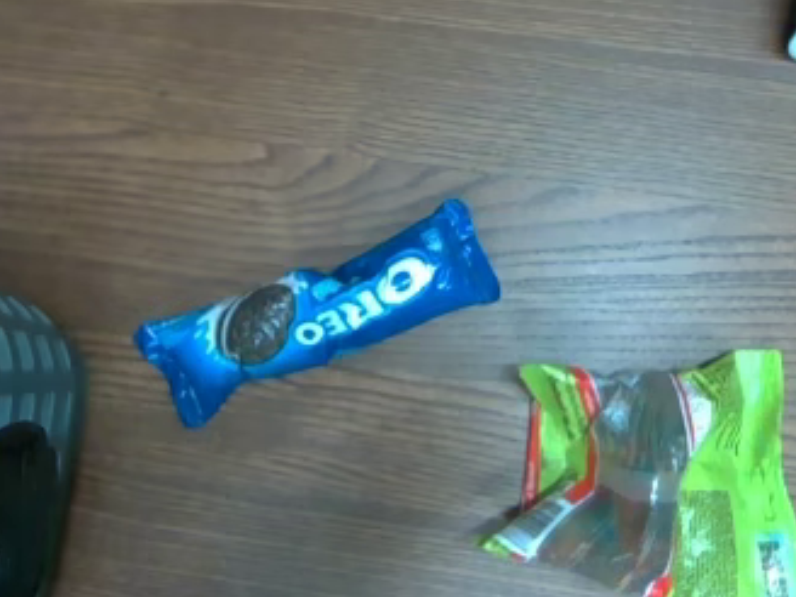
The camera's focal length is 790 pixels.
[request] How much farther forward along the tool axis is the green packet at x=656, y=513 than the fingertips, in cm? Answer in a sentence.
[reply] To be level with the green packet at x=656, y=513, the gripper must still advance 20.2 cm.
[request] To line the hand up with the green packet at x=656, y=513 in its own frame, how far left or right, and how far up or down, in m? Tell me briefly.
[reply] You'd move 0.095 m to the right and 0.234 m down.
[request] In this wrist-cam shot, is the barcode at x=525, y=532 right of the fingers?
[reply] Yes.
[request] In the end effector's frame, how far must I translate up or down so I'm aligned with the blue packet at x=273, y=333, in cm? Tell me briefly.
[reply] Move 18.1 cm down.
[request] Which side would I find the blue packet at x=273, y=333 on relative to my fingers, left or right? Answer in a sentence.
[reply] For alignment with the blue packet at x=273, y=333, the direction of travel is left.
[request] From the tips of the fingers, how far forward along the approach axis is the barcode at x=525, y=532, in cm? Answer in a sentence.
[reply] Projected onto the approach axis, the distance from the fingertips to the barcode at x=525, y=532 comes to 20.9 cm.
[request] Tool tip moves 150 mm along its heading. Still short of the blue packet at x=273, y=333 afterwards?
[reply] Yes.
